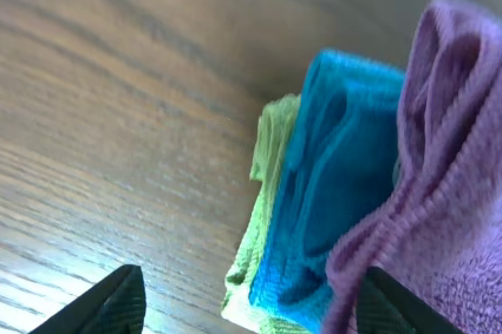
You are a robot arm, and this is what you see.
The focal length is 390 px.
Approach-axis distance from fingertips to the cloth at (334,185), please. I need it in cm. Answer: 5.4 centimetres
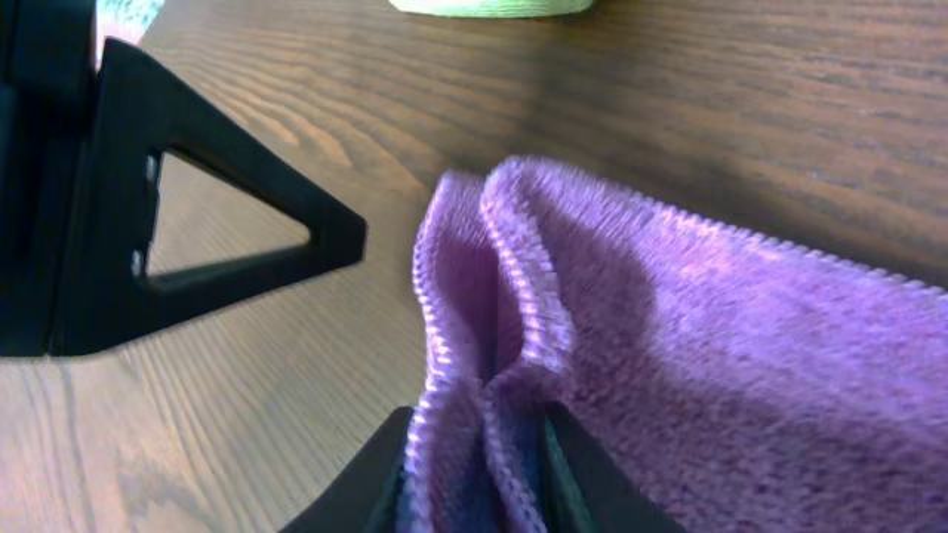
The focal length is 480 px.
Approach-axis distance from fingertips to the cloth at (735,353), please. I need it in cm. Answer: 3.0 centimetres
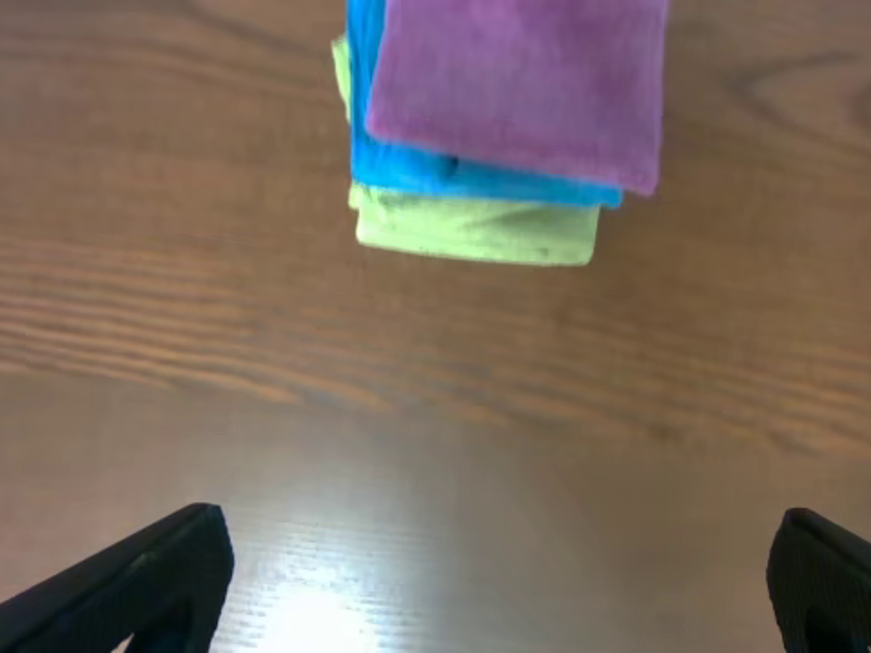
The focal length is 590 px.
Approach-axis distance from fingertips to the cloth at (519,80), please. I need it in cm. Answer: 24.7 centimetres
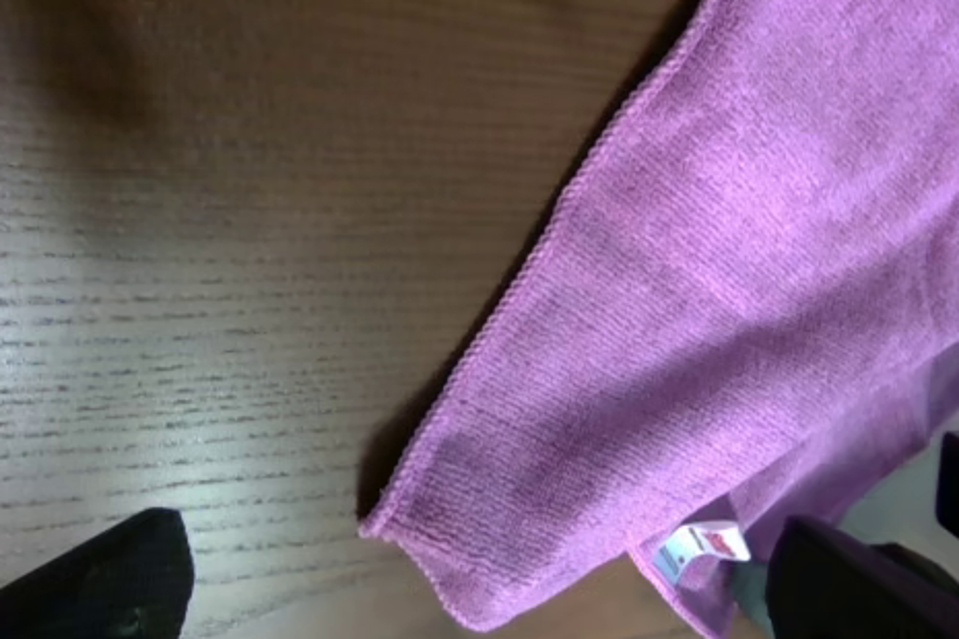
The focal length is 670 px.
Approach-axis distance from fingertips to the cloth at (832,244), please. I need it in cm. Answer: 14.6 centimetres
